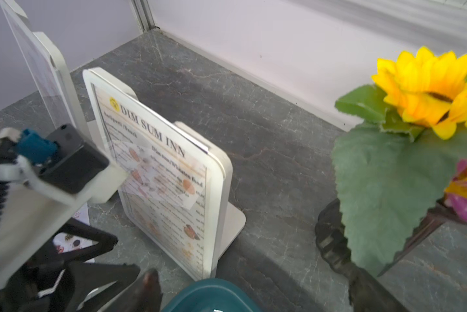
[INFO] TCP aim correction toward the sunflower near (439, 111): right: 112 millimeters; up: 52 millimeters
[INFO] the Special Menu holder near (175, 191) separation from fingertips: 137 millimeters
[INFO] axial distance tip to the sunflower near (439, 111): 69 millimeters
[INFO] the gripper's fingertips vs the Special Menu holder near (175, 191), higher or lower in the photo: lower
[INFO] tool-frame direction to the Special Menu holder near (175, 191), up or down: down
